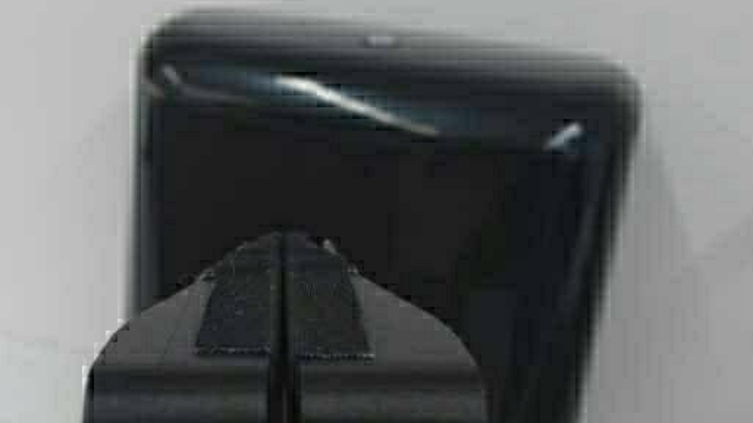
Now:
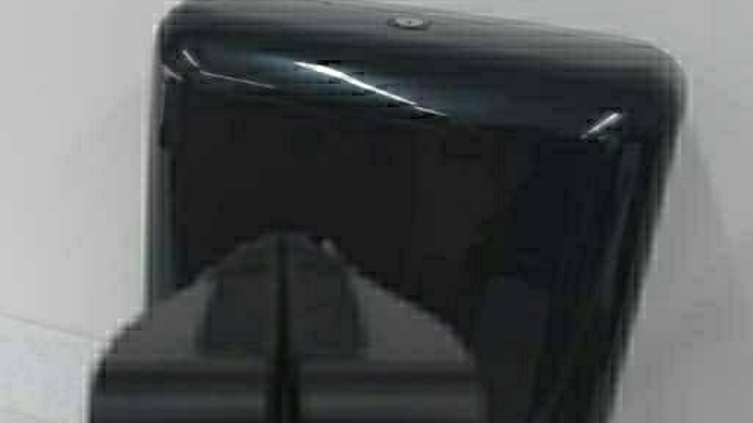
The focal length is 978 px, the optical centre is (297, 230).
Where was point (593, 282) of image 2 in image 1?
[558, 289]
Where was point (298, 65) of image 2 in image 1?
[275, 78]
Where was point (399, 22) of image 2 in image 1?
[372, 39]
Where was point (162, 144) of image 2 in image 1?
[148, 156]
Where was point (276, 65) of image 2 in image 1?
[254, 79]
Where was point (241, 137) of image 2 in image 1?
[221, 149]
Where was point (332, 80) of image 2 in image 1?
[306, 91]
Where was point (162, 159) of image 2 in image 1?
[148, 171]
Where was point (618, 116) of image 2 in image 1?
[579, 128]
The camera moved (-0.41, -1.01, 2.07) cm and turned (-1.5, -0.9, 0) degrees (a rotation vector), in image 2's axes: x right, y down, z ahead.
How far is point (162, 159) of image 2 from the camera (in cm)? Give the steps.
In image 1: (148, 171)
Lens distortion: small
Without the rotation = (148, 171) rotated by (1.5, 0.9, 0) degrees = (163, 145)
Parallax in y = 145 - 159 = -14 px
Pixels from centre = 145 - 230 = -85 px
Depth = (focal length * move down - pixels from centre * move ahead) / parallax = (978 * (-1.01) - (-85) * 2.07) / (-14) = (-987.78 - (-175.95)) / (-14) = -811.83 / (-14) = 58.0 cm
